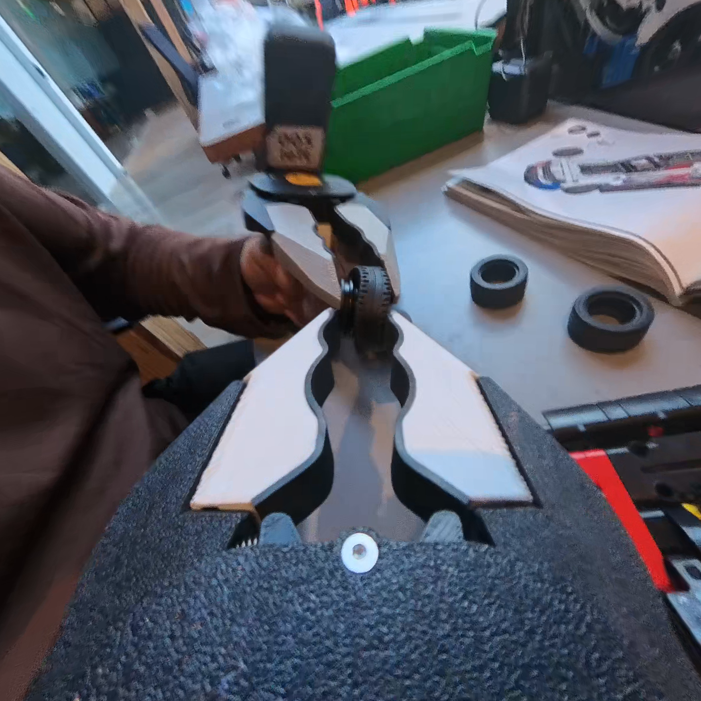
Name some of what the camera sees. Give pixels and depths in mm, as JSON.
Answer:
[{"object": "open instruction booklet", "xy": [601, 213], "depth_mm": 244}, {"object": "green bin", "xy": [406, 109], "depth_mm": 412}]

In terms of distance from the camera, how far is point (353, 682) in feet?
0.130

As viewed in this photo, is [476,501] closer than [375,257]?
Yes

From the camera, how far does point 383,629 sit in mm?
44

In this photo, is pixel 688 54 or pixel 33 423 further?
pixel 688 54

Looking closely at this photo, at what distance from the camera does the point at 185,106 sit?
3677 mm

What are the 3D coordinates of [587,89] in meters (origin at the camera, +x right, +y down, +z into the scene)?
(0.305, -0.335, 0.397)

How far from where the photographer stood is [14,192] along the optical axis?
279mm

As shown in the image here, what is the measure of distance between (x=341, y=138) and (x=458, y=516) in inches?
18.61

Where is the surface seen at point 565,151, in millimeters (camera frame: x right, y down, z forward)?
(240, -222, 346)

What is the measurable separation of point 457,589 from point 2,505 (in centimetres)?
28.1

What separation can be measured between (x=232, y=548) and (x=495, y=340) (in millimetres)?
227

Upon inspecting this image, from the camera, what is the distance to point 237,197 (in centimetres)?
257.0

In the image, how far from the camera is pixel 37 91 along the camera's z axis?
332.7 centimetres

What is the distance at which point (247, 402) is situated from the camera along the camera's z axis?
0.287 ft

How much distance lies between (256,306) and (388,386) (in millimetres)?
147

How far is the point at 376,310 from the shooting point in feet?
0.473

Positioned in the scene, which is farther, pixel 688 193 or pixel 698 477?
pixel 688 193
